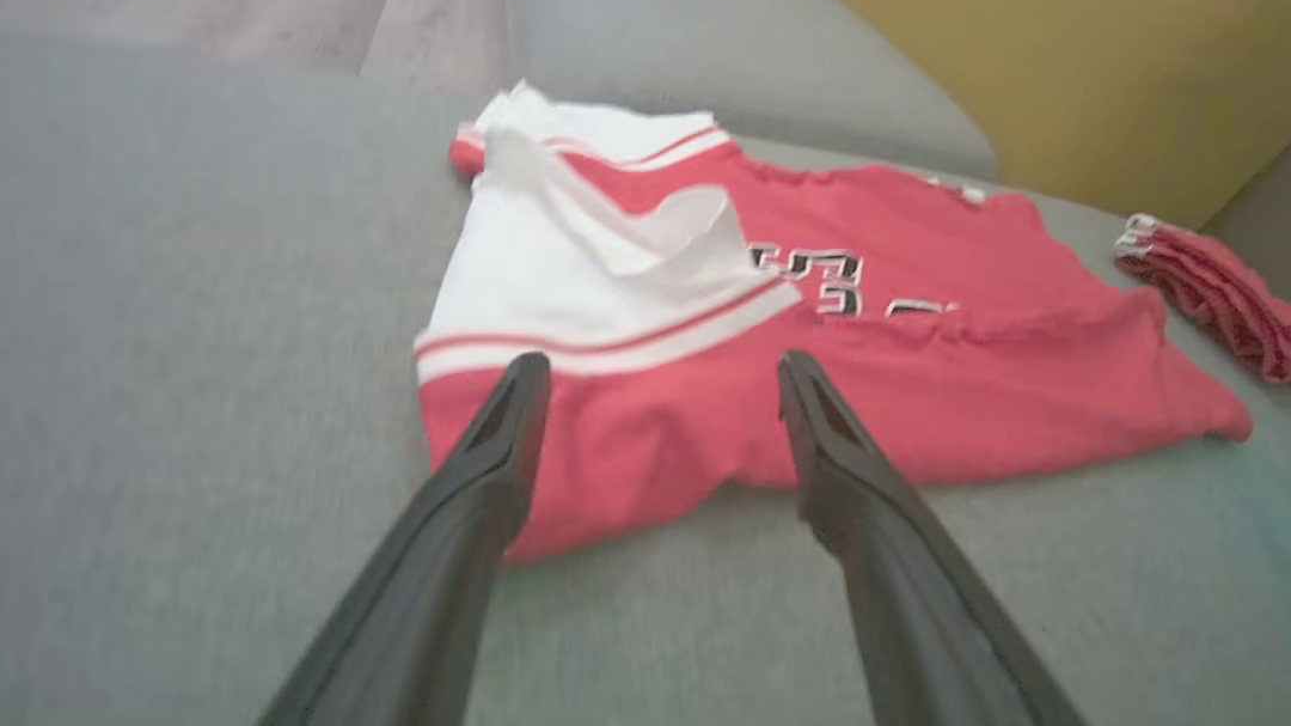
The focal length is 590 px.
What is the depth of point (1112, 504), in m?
0.248
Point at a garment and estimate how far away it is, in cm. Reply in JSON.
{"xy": [662, 258], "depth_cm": 22.6}
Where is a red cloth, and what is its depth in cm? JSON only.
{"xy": [1284, 342], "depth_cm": 35.8}
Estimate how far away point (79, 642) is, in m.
0.125
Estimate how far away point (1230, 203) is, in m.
0.764
